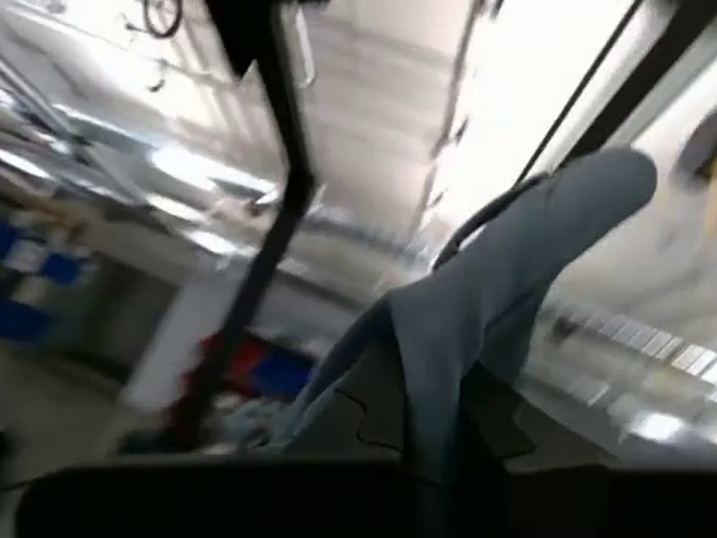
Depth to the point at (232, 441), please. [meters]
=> 2.877 m.
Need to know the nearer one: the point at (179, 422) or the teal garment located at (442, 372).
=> The teal garment located at (442, 372).
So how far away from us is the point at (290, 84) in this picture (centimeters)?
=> 54.1 cm.
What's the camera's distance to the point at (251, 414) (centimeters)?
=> 339.2 cm.
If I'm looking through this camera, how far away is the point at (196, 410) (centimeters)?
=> 74.1 cm.
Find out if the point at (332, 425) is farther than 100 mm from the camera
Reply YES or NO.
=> NO.
